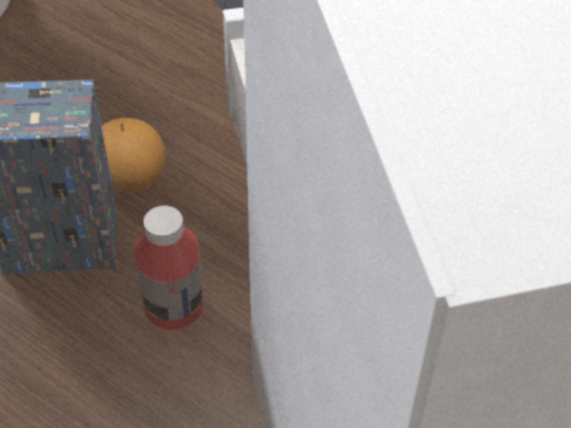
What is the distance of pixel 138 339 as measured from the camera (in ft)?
2.860

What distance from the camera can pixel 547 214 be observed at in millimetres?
303

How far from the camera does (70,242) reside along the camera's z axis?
0.886m

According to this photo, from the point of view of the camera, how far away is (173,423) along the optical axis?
821 millimetres

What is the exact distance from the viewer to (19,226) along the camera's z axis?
34.02 inches

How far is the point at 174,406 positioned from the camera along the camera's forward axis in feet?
2.727

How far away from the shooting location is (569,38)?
35.5 cm

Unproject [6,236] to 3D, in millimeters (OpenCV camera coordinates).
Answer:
(-236, 19, 874)

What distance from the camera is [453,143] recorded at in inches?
12.65

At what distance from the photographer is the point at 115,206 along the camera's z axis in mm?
944
